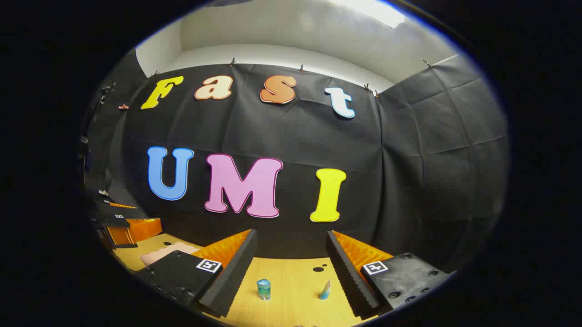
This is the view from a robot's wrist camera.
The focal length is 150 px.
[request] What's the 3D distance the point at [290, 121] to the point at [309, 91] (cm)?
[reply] approx. 30.3 cm
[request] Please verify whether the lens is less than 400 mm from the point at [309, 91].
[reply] no
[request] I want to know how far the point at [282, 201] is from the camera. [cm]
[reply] approx. 64.4 cm
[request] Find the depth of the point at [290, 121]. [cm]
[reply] approx. 72.3 cm
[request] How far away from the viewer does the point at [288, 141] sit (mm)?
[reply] approx. 694 mm
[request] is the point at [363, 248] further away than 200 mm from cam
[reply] no
